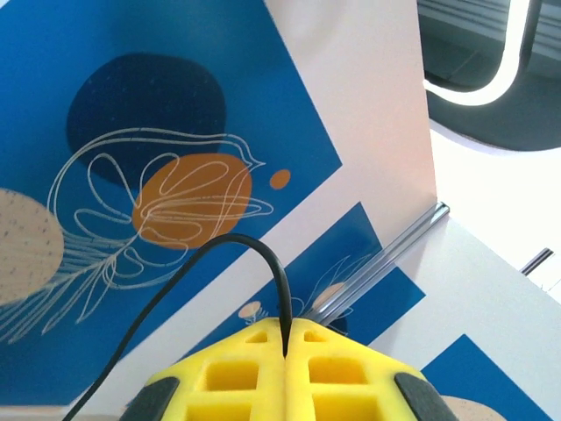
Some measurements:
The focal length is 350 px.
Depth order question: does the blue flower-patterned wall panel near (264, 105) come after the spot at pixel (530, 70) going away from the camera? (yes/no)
no
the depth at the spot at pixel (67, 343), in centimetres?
Depth: 48.4 centimetres.
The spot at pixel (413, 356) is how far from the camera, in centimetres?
It's about 77.2 centimetres away.
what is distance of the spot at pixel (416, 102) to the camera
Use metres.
Depth: 0.576 metres.
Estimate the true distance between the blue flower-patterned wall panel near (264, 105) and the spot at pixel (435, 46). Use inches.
roughly 106.9 inches
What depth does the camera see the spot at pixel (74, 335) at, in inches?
The camera is 19.0 inches from the spot at pixel (74, 335).
